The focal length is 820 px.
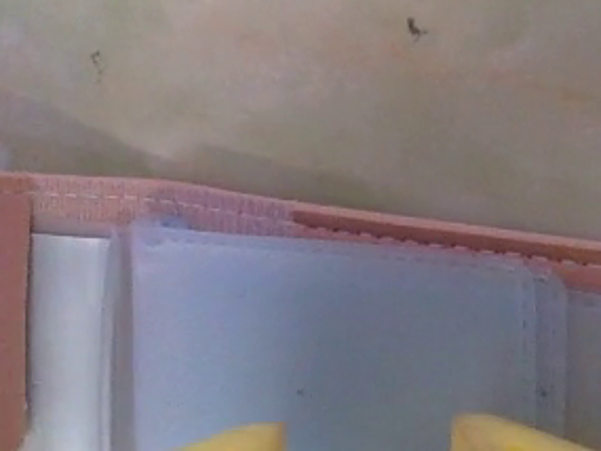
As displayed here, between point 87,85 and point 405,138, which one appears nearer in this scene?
point 405,138

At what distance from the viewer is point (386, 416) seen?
103 mm

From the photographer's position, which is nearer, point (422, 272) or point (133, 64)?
point (422, 272)

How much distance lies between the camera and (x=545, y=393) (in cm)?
9.3

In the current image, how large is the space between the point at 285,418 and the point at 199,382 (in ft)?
0.045

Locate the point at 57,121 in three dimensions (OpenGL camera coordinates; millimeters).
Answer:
(-39, 17, -132)

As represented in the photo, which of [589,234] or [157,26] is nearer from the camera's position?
[589,234]

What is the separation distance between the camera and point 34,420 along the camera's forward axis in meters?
0.129

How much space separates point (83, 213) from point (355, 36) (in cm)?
4.8

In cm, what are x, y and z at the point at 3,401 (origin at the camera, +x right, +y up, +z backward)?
(-4.4, -2.6, -12.9)

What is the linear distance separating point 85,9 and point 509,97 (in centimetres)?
6.8

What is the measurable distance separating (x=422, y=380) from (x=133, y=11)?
0.219 ft

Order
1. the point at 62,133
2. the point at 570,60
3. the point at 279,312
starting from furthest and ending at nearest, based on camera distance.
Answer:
1. the point at 62,133
2. the point at 279,312
3. the point at 570,60

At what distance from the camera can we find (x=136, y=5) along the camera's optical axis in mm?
120

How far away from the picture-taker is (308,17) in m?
0.105

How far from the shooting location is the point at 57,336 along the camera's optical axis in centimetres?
12.5

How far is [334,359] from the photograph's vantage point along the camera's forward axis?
0.106 metres

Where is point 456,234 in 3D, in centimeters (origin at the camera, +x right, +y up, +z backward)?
(1.9, -0.1, -9.8)

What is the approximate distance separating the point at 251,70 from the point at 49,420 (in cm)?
6.1

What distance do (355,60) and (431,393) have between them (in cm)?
4.2

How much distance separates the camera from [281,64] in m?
0.108

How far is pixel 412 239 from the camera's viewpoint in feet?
0.334

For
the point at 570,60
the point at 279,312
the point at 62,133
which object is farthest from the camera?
the point at 62,133
